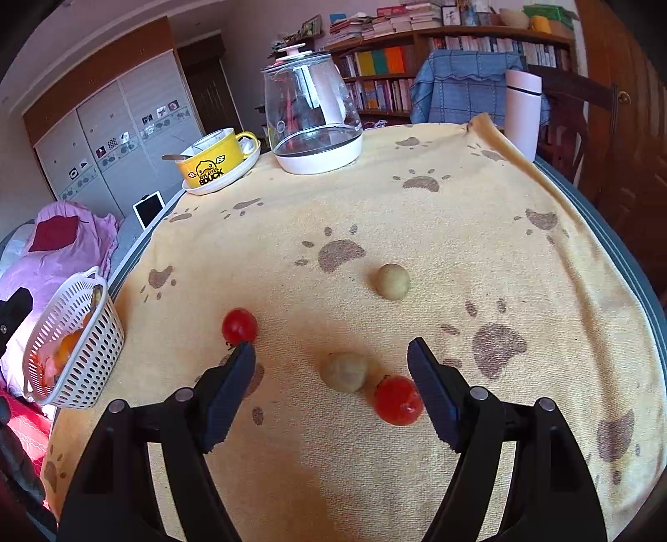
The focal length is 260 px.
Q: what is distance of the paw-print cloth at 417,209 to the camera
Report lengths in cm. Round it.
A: 26 centimetres
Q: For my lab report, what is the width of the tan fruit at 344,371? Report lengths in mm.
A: 29 millimetres
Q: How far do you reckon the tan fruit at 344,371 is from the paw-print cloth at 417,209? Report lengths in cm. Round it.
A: 19 centimetres
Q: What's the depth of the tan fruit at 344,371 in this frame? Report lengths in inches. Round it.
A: 6 inches
